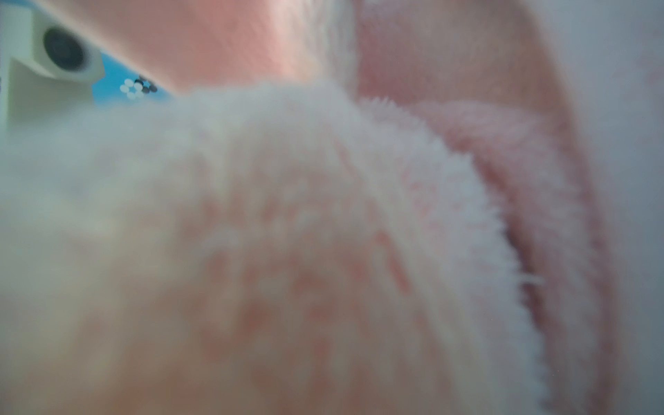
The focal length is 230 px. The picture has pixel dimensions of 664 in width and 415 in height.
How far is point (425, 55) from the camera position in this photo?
0.067m

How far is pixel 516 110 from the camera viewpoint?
0.063 metres

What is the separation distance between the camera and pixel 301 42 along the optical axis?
0.207 feet

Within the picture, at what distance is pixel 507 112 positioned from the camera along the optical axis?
0.063 m

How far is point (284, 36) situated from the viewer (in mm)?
64

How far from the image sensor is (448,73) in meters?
0.066

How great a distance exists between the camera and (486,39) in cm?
6.2

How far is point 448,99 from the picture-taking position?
6.7cm

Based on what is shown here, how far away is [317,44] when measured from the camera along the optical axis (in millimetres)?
63
